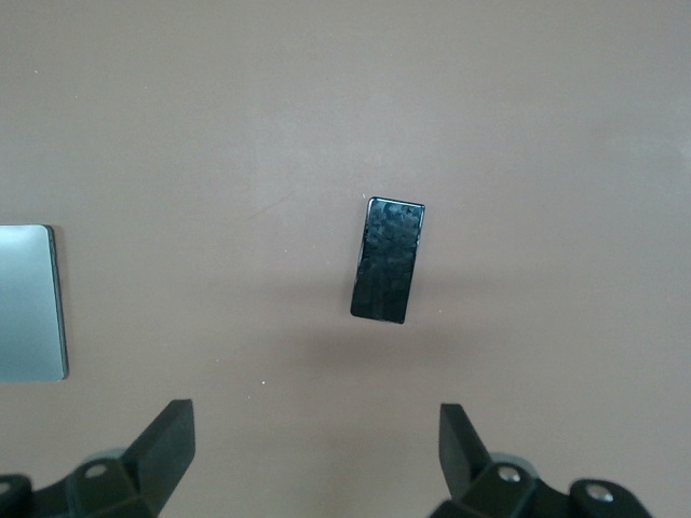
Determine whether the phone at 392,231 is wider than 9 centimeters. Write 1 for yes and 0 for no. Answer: 0
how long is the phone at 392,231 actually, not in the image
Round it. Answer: 16 centimeters
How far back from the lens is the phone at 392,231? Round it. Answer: 53 centimeters
